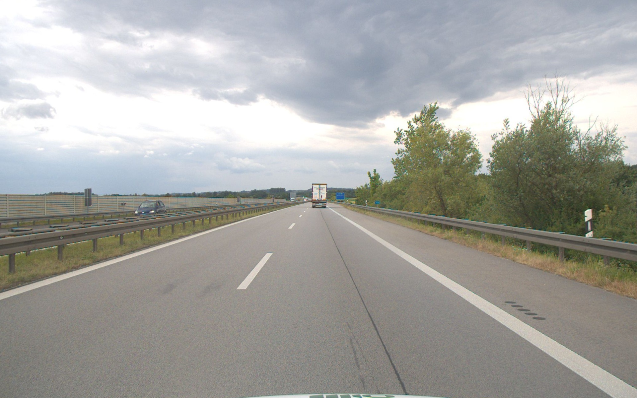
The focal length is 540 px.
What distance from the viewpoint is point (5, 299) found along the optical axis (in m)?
7.90

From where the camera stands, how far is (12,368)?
15.7ft

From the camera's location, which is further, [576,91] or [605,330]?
[576,91]

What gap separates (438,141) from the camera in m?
37.7

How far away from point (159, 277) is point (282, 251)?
17.5 feet

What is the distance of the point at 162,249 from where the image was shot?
15692 millimetres

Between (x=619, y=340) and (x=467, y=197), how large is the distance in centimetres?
3280

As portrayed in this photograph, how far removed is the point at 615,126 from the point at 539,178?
5.22m

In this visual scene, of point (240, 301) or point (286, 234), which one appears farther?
point (286, 234)

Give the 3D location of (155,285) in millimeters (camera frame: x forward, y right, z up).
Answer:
(9161, -2871, -1465)

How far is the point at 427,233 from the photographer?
2320 centimetres

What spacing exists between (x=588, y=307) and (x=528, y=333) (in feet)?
6.53

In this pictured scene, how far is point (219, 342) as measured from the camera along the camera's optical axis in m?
5.66

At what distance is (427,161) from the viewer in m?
38.4

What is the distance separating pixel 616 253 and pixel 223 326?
25.4 feet

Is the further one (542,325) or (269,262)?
(269,262)

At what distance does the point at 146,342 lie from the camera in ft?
18.4

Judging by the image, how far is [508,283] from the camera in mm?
9686

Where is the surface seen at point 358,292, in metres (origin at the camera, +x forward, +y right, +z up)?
(8.76, 0.57, -1.50)

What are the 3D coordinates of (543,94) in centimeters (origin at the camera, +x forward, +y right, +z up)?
(2289, 940, 413)

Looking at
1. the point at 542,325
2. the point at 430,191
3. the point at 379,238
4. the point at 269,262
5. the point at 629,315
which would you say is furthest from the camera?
the point at 430,191

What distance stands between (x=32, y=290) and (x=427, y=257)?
9.09 metres

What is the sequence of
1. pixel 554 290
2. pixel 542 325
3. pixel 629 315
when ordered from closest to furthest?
pixel 542 325
pixel 629 315
pixel 554 290
